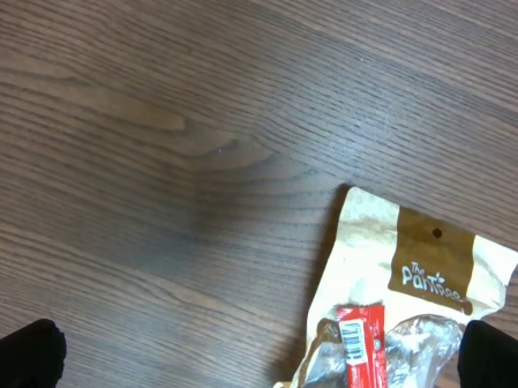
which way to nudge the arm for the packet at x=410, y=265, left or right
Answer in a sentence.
Relative to the gripper, the packet at x=410, y=265 is on the right.

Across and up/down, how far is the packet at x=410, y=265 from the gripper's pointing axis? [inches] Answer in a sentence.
The alignment correction needed for the packet at x=410, y=265 in gripper coordinates is 4.3 in to the right and 3.1 in down.

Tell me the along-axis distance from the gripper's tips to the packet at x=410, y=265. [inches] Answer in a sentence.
Depth-wise, along the approach, the packet at x=410, y=265 lies in front of the fingers by 5.9 in.

